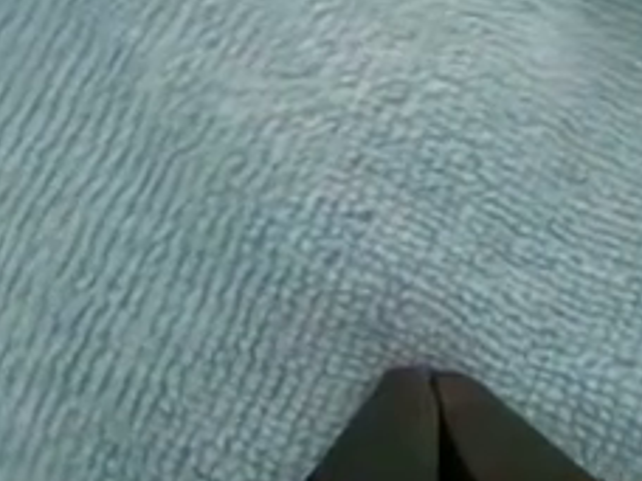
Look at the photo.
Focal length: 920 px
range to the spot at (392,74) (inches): 5
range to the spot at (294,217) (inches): 5
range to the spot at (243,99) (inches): 5
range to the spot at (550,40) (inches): 5
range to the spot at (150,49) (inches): 5
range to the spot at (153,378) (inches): 5
